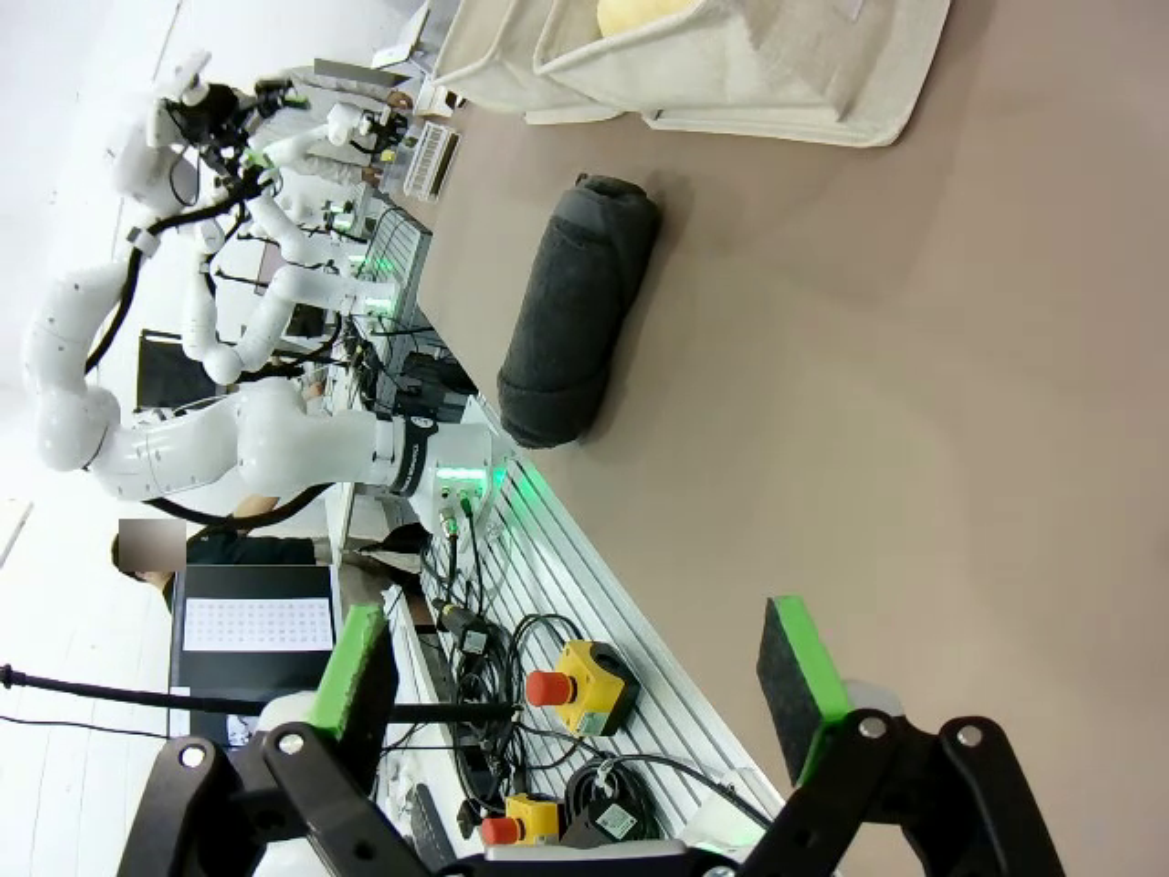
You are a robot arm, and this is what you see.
the dark grey towel located at [576, 307] grasp width (mm): 77
range to the dark grey towel located at [576, 307] (mm): 468
the dark grey towel located at [576, 307] max extent (mm): 213
